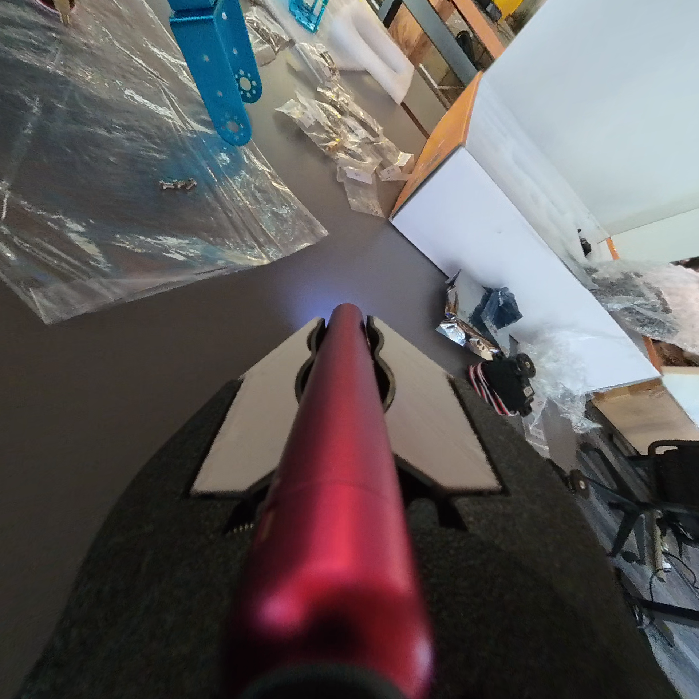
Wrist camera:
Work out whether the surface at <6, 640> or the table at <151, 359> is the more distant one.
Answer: table at <151, 359>
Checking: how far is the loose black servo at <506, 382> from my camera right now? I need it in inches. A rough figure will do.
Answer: 9
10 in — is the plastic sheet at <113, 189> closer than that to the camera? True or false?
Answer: true
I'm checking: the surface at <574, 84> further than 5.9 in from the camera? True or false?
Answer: true
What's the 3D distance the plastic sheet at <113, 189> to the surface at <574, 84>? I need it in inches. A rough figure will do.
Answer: 20
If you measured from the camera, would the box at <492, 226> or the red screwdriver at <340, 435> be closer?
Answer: red screwdriver
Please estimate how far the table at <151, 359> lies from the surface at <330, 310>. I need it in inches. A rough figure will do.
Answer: 4
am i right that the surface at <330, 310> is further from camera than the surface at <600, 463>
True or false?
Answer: false
